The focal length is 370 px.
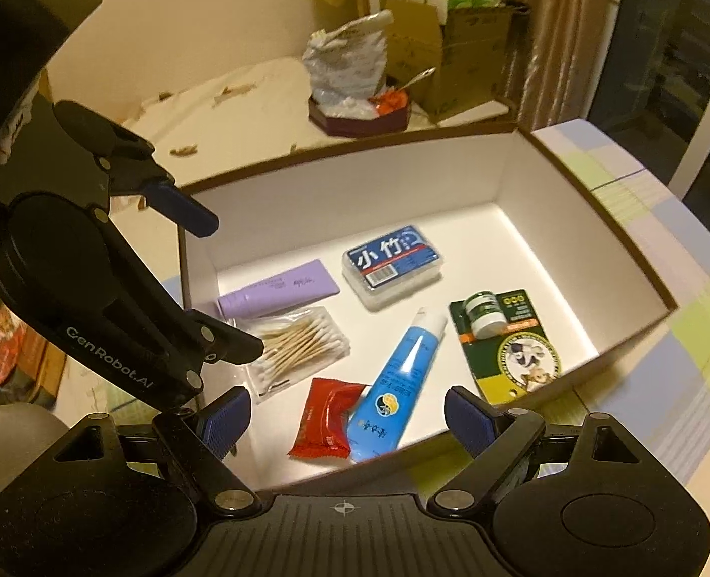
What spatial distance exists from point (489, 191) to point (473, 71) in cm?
93.6

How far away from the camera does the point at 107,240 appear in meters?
0.11

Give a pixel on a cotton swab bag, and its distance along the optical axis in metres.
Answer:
[294,350], 0.311 metres

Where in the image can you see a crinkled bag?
(350, 69)

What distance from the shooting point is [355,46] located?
943 millimetres

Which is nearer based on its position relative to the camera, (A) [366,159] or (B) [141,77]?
(A) [366,159]

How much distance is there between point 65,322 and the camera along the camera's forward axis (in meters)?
0.09

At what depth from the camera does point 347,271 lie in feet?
1.19

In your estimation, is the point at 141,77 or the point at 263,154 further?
the point at 141,77

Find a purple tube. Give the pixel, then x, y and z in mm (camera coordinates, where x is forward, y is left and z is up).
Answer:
(279,290), at (342, 69, -2)

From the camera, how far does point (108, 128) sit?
0.504ft

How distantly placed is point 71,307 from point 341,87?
111.1 cm

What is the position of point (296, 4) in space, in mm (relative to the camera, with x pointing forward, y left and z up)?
(1224, 229, 1183)

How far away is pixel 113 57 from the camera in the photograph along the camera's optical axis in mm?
1026

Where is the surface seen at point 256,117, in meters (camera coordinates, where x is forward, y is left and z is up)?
(1.103, 0.313, 0.555)

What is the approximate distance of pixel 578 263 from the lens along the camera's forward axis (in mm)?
323

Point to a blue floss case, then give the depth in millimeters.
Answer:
[392, 260], 347 millimeters

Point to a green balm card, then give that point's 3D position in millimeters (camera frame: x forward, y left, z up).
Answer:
(511, 350), at (323, -144, -56)

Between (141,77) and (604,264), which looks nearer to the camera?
(604,264)

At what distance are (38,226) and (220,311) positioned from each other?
9.82 inches

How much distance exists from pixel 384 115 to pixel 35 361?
1024 millimetres

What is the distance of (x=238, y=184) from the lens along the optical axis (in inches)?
12.03

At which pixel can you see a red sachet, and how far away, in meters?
[327, 421], 0.259 meters
